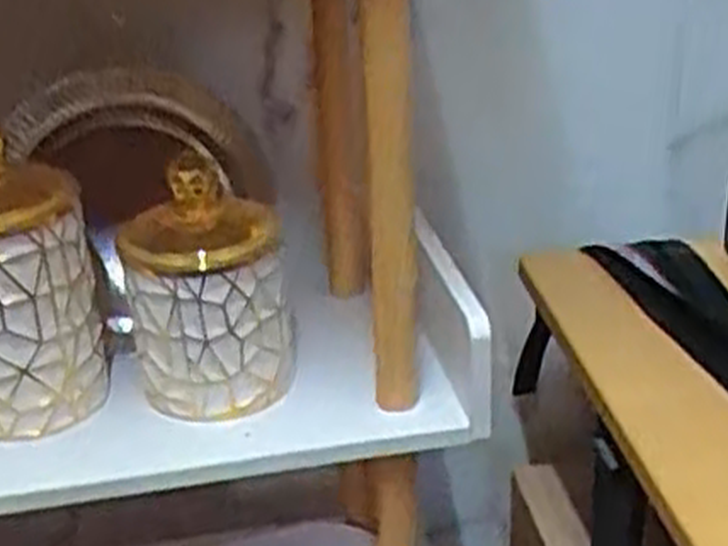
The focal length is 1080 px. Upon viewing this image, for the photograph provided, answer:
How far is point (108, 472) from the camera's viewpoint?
68.2 cm

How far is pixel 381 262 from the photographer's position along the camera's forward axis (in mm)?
714

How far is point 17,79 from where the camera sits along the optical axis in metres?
0.993

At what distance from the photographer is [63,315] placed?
67.9cm

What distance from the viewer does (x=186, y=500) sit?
1.135 meters

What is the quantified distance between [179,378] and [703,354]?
0.351m

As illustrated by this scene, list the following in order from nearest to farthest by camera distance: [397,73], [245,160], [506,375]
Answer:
[397,73] → [245,160] → [506,375]

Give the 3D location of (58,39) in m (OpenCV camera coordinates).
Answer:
(-0.287, -0.219, 1.012)

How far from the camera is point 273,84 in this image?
104.2cm

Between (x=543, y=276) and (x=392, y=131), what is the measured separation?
11.25 inches

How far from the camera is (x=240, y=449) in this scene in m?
0.675

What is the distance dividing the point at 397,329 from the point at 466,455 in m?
0.421

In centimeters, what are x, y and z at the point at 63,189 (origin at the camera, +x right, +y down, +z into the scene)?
(-19.8, -5.5, 71.0)

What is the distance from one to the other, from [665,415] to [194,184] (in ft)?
1.068

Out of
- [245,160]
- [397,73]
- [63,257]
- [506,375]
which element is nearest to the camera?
[397,73]

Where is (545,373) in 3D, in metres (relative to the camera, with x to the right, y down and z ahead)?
(0.156, 0.087, 0.940)

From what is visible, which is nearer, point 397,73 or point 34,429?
point 397,73

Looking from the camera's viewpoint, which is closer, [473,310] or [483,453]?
[473,310]

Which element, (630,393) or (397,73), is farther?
(630,393)

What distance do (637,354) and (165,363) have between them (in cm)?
31.7

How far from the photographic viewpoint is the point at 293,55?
39.49 inches

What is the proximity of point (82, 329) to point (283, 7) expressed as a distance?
0.435 meters

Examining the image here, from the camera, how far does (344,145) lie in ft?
2.387
